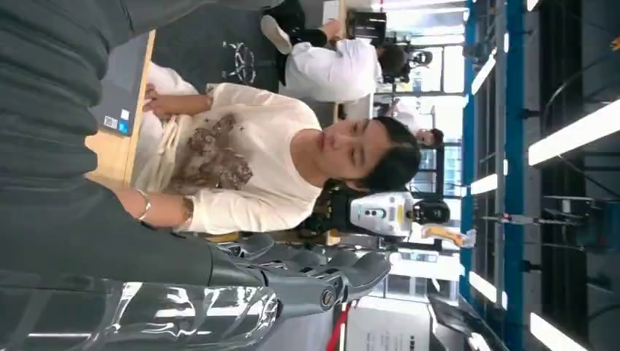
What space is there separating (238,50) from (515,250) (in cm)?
369.0

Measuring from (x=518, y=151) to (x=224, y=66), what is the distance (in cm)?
331.7

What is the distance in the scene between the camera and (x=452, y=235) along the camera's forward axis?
5.860ft

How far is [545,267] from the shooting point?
3.060 meters

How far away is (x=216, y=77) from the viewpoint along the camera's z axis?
2.163m

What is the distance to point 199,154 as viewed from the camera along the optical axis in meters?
0.895

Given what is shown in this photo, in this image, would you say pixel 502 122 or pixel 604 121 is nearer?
pixel 604 121

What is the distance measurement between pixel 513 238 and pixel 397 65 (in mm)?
2853

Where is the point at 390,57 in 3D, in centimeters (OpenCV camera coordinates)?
(51.7, -77.7, 203.2)

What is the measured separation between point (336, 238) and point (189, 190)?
1588mm

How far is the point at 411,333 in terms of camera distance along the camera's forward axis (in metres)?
6.068

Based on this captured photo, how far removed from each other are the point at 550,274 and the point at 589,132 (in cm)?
156.7

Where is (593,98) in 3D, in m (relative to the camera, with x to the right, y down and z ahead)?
(2.314, -0.652, 2.563)

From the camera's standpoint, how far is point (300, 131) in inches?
34.13

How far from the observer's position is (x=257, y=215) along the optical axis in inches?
31.43

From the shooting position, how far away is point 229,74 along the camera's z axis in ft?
7.604

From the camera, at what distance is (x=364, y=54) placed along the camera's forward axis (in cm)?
206.6

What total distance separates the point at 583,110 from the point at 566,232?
151.5cm

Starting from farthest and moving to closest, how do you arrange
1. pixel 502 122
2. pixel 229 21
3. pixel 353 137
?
pixel 502 122
pixel 229 21
pixel 353 137

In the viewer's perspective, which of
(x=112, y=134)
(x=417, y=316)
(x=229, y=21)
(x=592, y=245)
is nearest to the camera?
(x=112, y=134)

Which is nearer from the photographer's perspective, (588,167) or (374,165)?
(374,165)

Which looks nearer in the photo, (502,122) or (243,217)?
(243,217)

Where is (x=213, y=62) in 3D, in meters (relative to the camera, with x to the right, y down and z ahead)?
(-0.660, -0.783, 2.137)
